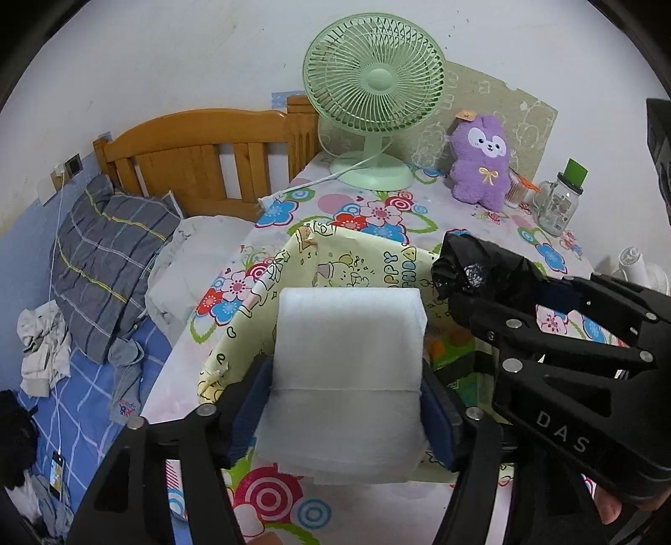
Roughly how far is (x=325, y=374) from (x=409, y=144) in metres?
0.596

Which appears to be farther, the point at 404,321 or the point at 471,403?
the point at 471,403

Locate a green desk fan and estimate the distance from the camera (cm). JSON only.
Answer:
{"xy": [373, 97], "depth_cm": 28.5}

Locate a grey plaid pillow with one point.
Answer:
[105, 260]

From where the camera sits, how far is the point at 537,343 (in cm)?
7.0

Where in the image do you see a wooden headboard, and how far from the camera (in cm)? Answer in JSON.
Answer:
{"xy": [201, 155], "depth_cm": 60.3}

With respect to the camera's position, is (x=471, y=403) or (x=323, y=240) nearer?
(x=471, y=403)

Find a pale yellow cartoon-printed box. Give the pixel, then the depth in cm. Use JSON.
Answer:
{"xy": [256, 302], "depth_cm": 15.7}

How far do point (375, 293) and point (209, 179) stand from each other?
77.0cm

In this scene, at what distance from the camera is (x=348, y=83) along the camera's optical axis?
274 millimetres

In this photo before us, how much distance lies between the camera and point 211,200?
727mm

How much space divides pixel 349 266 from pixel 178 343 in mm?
194

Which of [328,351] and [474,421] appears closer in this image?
[474,421]

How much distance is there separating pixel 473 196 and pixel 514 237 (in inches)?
4.58

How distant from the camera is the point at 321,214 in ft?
1.267

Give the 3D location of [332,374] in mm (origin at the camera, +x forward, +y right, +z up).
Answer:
(107, -2, -35)

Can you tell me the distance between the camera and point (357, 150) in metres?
0.557

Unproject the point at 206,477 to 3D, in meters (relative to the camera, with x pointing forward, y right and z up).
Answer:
(0.045, -0.032, -0.045)

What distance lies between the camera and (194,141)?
0.564 meters

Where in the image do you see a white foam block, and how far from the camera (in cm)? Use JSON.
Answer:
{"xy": [348, 377], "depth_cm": 10.6}

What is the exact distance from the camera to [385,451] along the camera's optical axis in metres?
0.094

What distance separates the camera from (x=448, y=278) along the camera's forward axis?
0.409 ft
